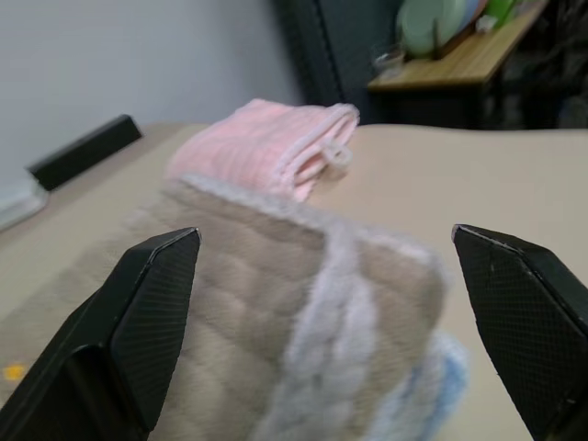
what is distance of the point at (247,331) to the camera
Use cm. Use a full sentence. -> The z-distance from the camera to the point at (247,331) is 11.1 cm.
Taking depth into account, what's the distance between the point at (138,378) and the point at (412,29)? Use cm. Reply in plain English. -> Straight-line distance, the point at (138,378) to the point at (412,29): 106.1 cm.
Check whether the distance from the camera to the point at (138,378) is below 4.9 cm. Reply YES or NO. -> NO
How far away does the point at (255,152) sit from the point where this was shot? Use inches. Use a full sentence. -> From the lens, the point at (255,152) is about 11.6 in away.
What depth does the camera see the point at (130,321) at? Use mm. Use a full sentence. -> The point at (130,321) lies at roughly 63 mm from the camera.
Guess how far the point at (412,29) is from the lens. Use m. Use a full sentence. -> In camera coordinates, the point at (412,29) has a depth of 0.928 m.
